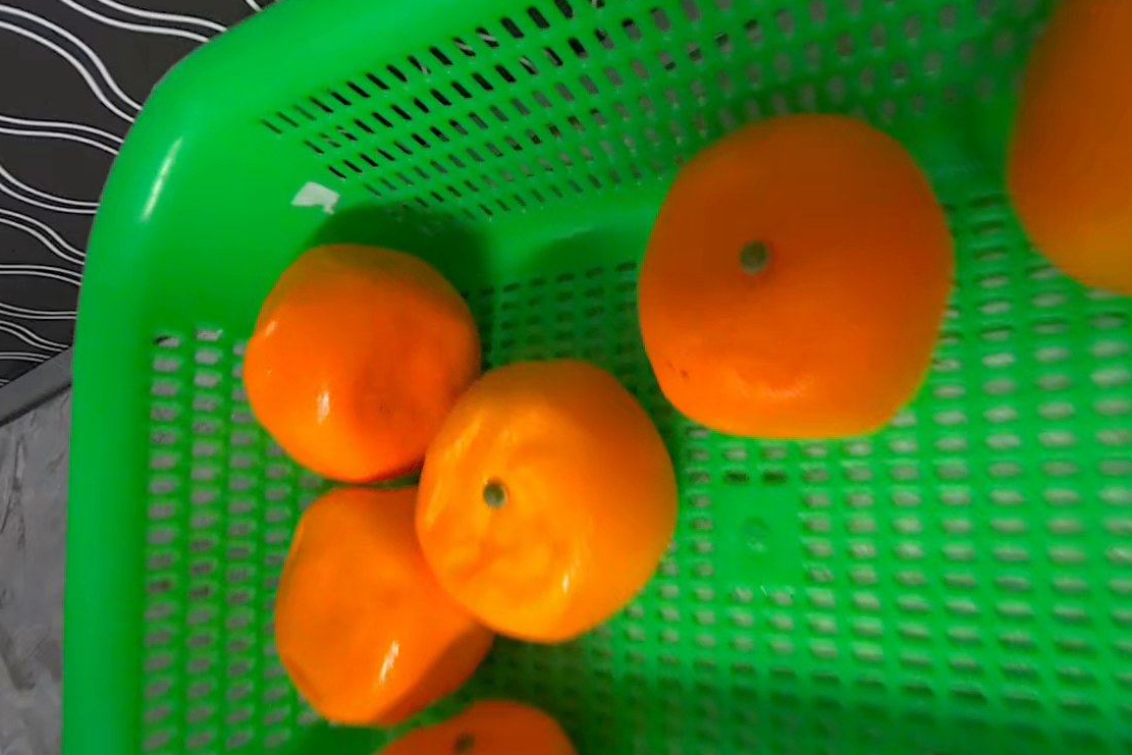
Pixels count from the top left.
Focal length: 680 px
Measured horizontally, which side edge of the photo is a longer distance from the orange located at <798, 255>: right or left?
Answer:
left
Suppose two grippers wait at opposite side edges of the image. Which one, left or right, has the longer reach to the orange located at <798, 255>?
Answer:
left
